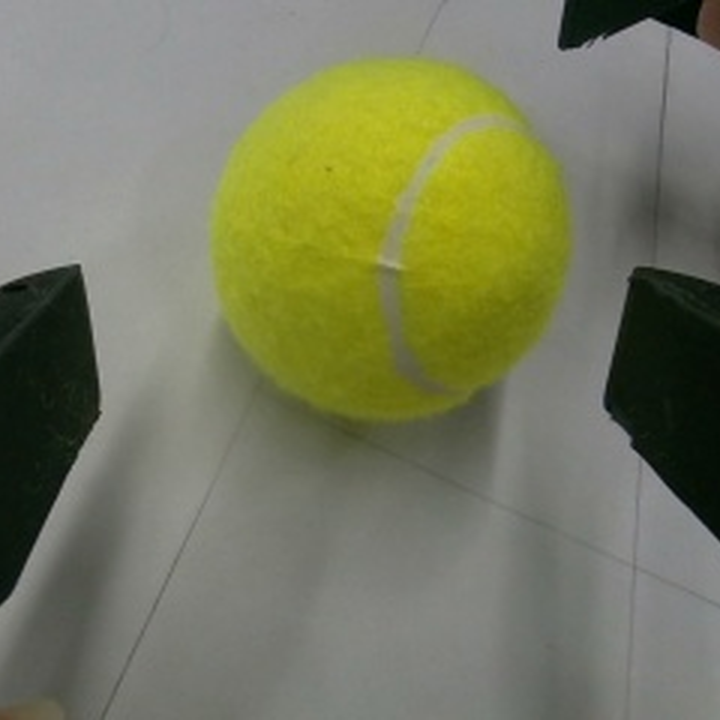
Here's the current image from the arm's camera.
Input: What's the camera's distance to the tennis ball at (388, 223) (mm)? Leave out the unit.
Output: 95
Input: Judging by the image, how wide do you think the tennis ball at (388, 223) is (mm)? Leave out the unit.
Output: 60
